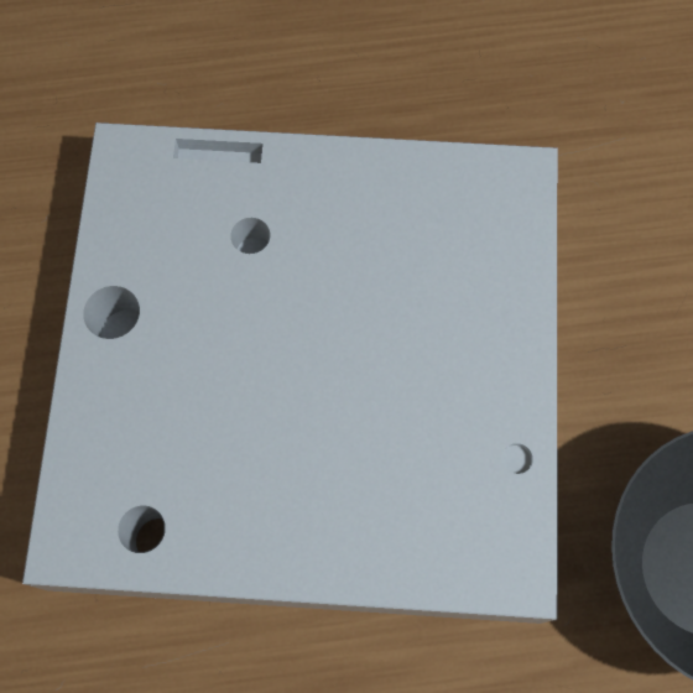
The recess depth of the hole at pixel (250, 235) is 0.8 in.
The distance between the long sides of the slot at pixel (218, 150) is 0.4 in.
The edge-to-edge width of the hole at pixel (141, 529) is 0.7 in.
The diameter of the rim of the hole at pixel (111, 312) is 0.9 in.
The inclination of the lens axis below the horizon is 72°.
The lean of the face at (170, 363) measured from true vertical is 90°.
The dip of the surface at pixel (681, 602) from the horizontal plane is 0°.
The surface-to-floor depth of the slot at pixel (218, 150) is 0.4 in.
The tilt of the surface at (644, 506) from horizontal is 61°.
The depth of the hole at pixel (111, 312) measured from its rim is 1.1 in.
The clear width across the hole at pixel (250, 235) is 0.7 in.
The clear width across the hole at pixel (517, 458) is 0.5 in.
